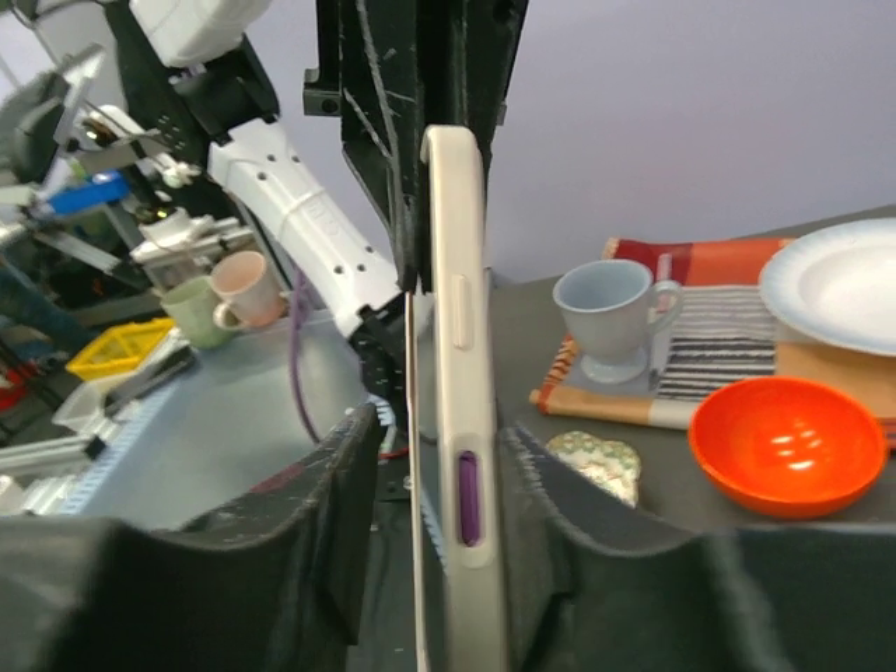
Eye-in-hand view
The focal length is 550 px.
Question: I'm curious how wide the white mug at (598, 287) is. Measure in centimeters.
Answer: Something like 10 cm.

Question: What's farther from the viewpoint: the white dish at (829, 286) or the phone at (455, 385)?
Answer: I'd go with the white dish.

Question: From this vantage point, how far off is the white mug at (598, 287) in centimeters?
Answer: The depth is 52 cm.

